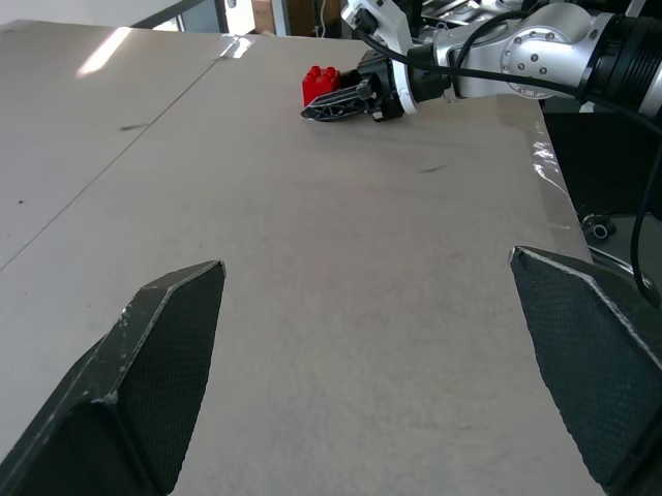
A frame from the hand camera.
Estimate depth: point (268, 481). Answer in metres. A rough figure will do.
Estimated at 0.18 metres.
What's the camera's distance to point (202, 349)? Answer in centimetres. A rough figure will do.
9 centimetres, roughly.
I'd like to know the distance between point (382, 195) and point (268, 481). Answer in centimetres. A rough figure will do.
Somewhere around 21 centimetres.
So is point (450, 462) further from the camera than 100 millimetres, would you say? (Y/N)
Y
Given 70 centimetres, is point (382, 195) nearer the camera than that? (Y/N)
Y
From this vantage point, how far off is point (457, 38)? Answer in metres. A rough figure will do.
Point (457, 38) sits about 0.33 metres away.
